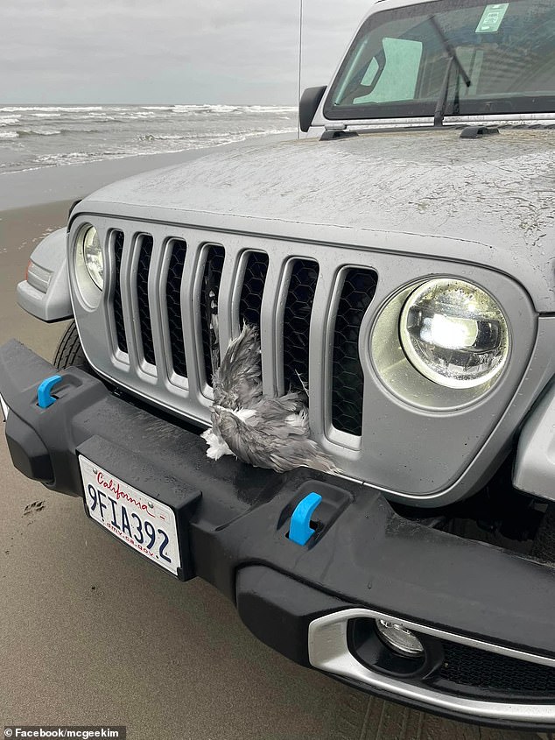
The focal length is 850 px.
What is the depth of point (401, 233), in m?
1.593
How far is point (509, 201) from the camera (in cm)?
161.0
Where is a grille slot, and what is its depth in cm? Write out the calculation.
Location: (349, 351)
Edge pixels: (344, 430), (356, 269)
Apparent size = sqrt((356 - 344)**2 + (430 - 269)**2) = 161 px
True size ~ 32.4 cm
Distance from the camera = focal length * true size / apparent size = 850 * 32.4 / 161 = 171.1 cm
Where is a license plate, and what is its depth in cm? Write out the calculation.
Location: (131, 516)
Edge pixels: (79, 464), (180, 562)
Apparent size = sqrt((180 - 79)**2 + (562 - 464)**2) = 141 px
True size ~ 31.2 cm
Distance from the camera = focal length * true size / apparent size = 850 * 31.2 / 141 = 188.1 cm
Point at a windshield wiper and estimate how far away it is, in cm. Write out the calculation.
Location: (447, 75)
Edge pixels: (434, 16), (442, 124)
Apparent size = sqrt((442 - 434)**2 + (124 - 16)**2) = 108 px
True size ~ 33.1 cm
Distance from the camera = focal length * true size / apparent size = 850 * 33.1 / 108 = 260.5 cm
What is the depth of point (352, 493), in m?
1.662
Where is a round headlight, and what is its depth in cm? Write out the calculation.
Location: (454, 333)
Edge pixels: (412, 292), (496, 375)
Apparent size = sqrt((496 - 412)**2 + (375 - 292)**2) = 118 px
True size ~ 22.0 cm
Distance from the camera = focal length * true size / apparent size = 850 * 22.0 / 118 = 158.5 cm
